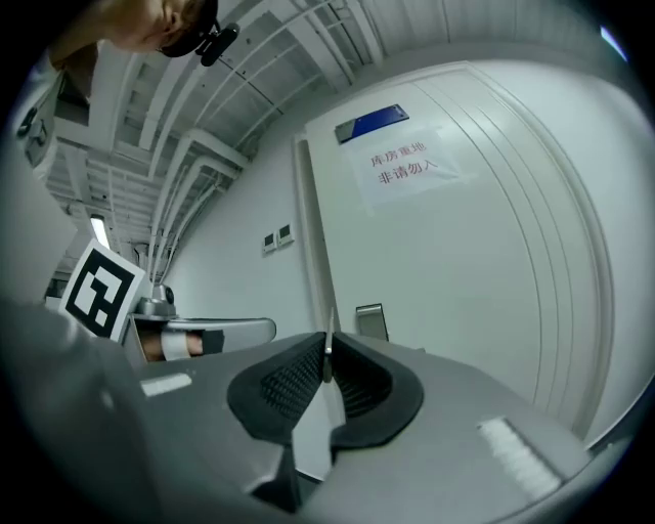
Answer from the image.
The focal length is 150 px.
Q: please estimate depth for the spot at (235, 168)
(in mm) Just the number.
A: 1004
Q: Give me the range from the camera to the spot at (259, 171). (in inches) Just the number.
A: 34.6
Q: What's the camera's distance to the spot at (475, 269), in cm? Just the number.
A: 29.7
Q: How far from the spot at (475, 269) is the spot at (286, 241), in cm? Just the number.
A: 66.0
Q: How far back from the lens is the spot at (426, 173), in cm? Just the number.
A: 37.7
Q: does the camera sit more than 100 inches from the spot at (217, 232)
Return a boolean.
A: false
